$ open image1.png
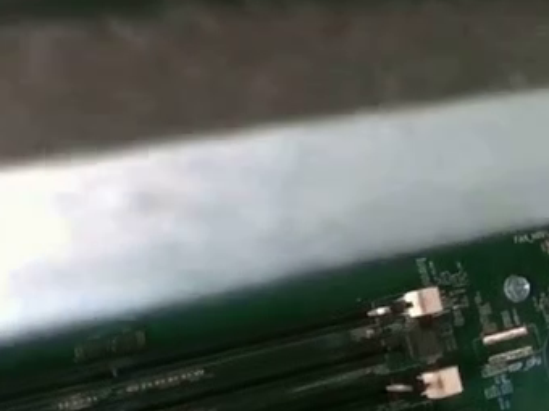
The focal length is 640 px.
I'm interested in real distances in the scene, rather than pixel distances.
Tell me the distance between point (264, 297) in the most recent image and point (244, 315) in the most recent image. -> Best guess: 7 mm.
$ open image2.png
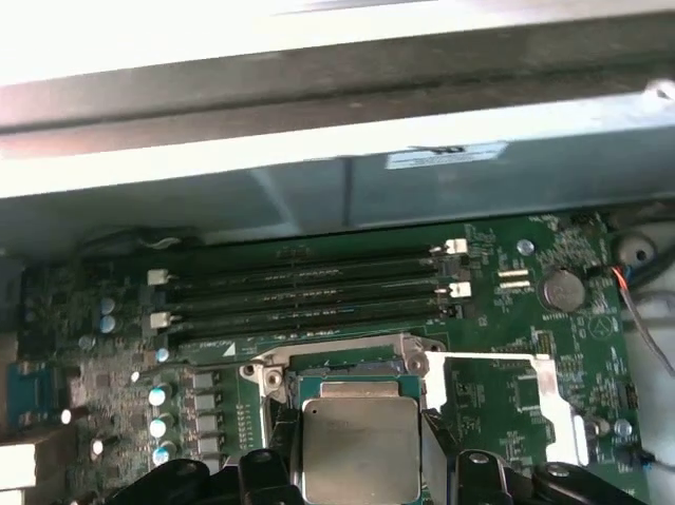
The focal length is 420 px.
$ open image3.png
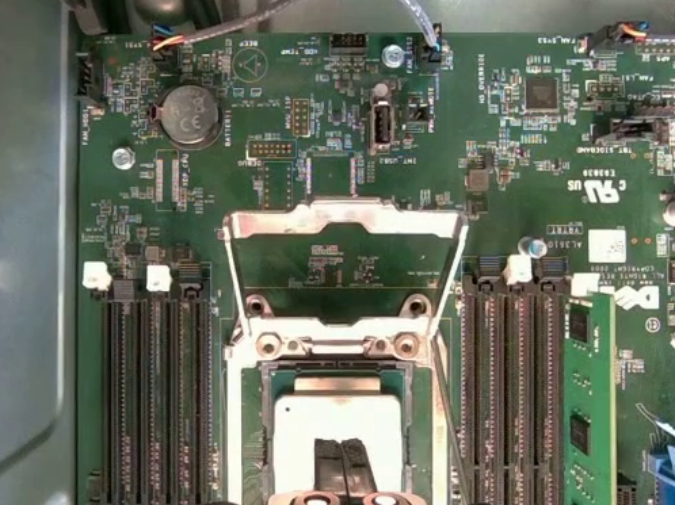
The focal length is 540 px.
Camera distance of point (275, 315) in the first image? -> Its depth is about 171 mm.
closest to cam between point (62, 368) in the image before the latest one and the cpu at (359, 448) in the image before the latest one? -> The cpu at (359, 448) in the image before the latest one is nearer.
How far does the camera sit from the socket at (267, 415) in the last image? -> I'd estimate 182 mm.
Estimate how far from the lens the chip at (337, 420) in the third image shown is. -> Estimated at 179 mm.
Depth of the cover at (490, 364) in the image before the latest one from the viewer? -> The camera is 207 mm from the cover at (490, 364) in the image before the latest one.
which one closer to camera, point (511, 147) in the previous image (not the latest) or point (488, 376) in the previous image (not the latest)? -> Point (511, 147) in the previous image (not the latest), it seems.
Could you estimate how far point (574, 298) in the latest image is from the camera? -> Approximately 176 mm.
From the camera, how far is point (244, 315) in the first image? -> Looks like 169 mm.
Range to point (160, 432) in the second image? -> Somewhere near 197 mm.
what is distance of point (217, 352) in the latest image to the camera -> I'd say 184 mm.
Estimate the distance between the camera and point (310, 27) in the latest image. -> Maybe 198 mm.
